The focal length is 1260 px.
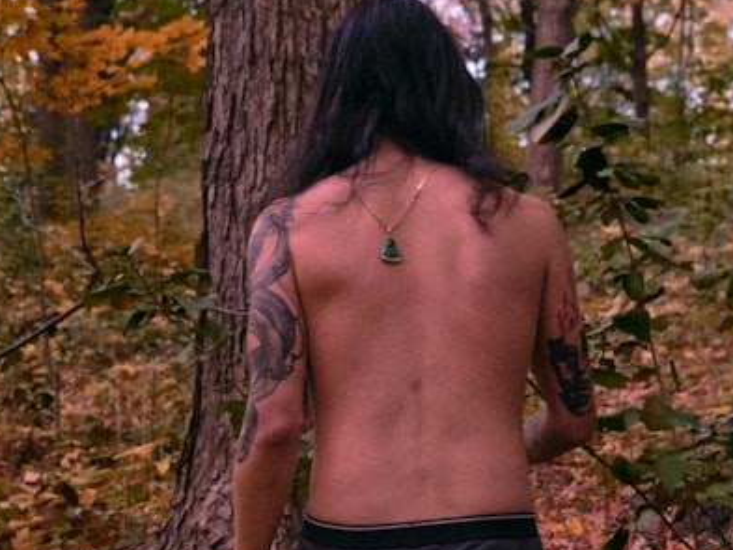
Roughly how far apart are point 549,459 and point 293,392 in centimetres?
59

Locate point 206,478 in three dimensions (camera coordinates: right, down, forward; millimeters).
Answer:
(-583, 743, 4570)

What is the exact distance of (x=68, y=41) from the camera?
7103mm

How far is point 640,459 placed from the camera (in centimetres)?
291

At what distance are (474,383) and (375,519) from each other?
1.03 ft

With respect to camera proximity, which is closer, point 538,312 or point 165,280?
point 538,312

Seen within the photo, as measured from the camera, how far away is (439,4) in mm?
32761

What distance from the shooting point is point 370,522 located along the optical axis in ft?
7.62

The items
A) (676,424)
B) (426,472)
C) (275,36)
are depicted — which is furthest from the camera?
(275,36)

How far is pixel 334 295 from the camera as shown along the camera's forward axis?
242 centimetres

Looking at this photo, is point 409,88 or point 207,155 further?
point 207,155

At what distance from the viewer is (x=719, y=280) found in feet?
8.96

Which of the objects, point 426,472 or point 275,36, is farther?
point 275,36

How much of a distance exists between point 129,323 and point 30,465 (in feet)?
12.8

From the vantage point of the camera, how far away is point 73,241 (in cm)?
930

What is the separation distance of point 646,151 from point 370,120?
1205cm

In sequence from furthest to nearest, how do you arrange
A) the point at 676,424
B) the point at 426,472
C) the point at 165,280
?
the point at 165,280 > the point at 676,424 > the point at 426,472

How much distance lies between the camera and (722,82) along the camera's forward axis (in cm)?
1373

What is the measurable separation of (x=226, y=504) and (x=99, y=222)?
4.78m

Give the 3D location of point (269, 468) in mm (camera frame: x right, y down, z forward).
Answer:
(-192, 385, 2481)

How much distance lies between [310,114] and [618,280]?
805mm

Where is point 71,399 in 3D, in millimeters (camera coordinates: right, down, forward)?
(-1773, 758, 7612)

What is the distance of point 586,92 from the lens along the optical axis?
8.86 ft
